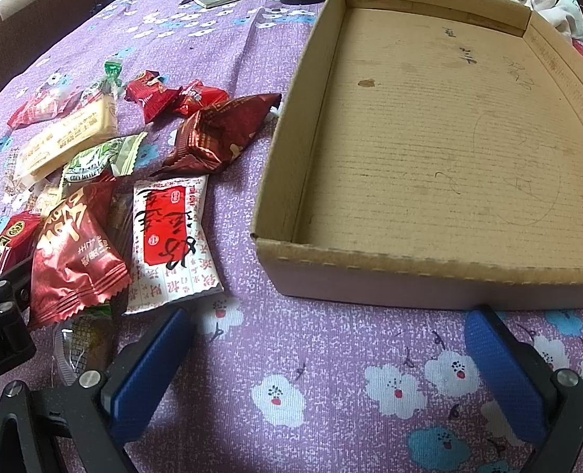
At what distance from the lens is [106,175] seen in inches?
5.46

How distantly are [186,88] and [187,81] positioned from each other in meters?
0.031

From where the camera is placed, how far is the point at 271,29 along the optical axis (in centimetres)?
24.7

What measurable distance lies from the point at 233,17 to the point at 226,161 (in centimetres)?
24.7

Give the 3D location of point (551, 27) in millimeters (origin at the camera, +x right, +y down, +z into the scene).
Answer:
(233, -190, 175)

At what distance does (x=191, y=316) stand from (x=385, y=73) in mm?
186

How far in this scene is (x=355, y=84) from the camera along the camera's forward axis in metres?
0.184

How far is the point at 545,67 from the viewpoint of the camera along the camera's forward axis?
0.642 ft

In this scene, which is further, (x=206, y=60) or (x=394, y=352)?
(x=206, y=60)

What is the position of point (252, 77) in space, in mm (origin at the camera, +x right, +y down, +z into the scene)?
(-29, -109, 204)

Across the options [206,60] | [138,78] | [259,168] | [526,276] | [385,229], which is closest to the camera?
[526,276]

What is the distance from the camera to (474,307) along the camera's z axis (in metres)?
0.100

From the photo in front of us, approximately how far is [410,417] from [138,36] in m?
0.430

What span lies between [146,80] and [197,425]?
0.217 metres

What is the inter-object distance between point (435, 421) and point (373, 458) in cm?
2.5

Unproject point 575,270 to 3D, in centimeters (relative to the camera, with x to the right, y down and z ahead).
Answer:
(8.4, 1.2, 6.8)

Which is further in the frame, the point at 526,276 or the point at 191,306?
the point at 191,306

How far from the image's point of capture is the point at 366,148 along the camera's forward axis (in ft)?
0.503

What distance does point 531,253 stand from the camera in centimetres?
11.3

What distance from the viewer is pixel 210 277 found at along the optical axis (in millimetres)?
118

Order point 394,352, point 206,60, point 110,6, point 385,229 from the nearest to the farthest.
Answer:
point 394,352
point 385,229
point 206,60
point 110,6

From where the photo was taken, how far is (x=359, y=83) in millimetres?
185

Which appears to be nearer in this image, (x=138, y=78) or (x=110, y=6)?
(x=138, y=78)
